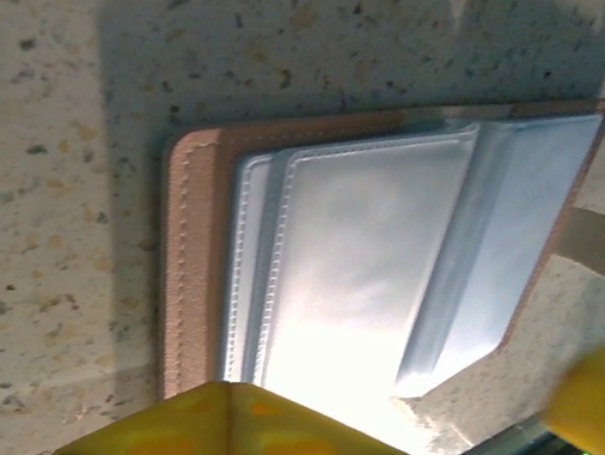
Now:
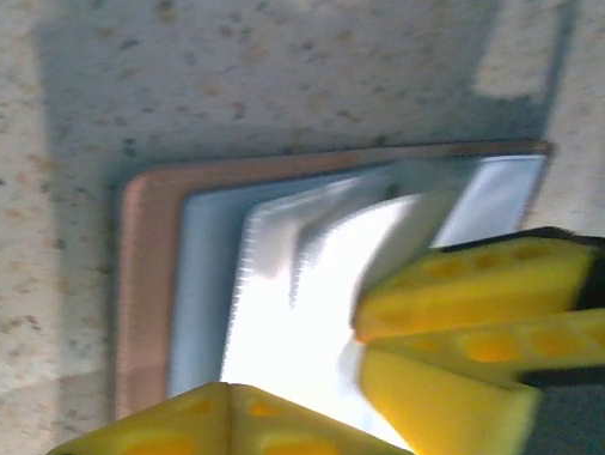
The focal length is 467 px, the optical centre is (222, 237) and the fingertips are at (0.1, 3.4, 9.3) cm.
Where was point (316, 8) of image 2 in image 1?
out of view
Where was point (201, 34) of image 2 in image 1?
out of view
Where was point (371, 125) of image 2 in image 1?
[415, 96]
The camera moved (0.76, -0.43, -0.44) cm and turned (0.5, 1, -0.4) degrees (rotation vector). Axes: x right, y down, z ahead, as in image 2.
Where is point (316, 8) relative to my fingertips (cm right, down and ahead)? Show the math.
In image 1: out of view, so can't triangulate
Depth ≈ 9.5 cm
Right of the camera = (x - centre x) · depth / focal length = (316 - 222) · 9.5 / 467 = 1.9 cm
Down from the camera = (y - centre y) · depth / focal length = (8 - 237) · 9.5 / 467 = -4.7 cm
From the fingertips = (right, down, depth) - fingertips = (1.9, -4.7, 9.5) - (0.1, 3.4, 9.3) = (1.8, -8.1, 0.2) cm
Would the fingertips close on that exact spot? no
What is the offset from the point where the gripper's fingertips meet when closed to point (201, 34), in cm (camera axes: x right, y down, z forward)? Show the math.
In image 1: out of view, so can't triangulate
Depth ≈ 8.5 cm
Right of the camera = (x - centre x) · depth / focal length = (201 - 222) · 8.5 / 467 = -0.4 cm
Down from the camera = (y - centre y) · depth / focal length = (34 - 237) · 8.5 / 467 = -3.7 cm
From the fingertips = (right, down, depth) - fingertips = (-0.4, -3.7, 8.5) - (0.1, 3.4, 9.3) = (-0.5, -7.1, -0.8) cm
Would the fingertips close on that exact spot? no
